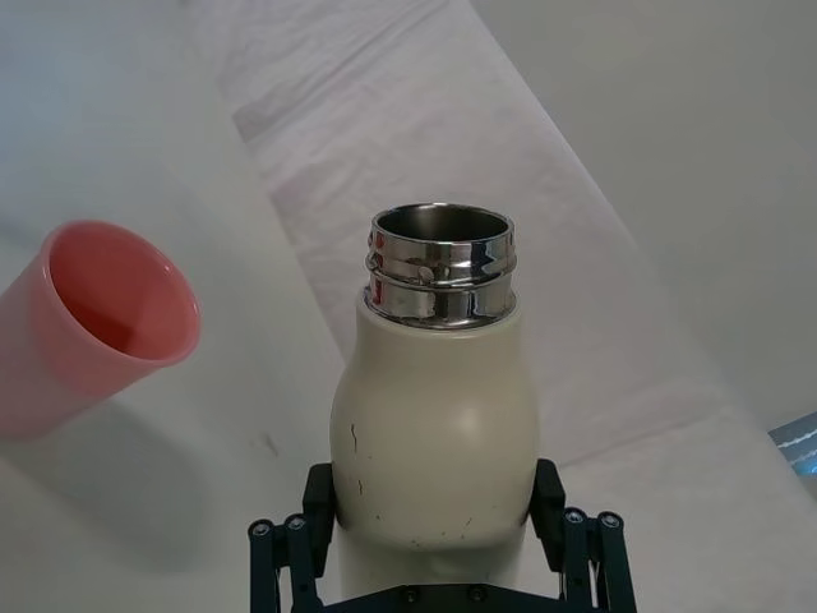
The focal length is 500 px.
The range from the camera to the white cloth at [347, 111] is 625 mm.
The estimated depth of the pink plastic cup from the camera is 230 mm.
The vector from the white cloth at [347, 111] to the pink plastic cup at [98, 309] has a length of 473 mm.
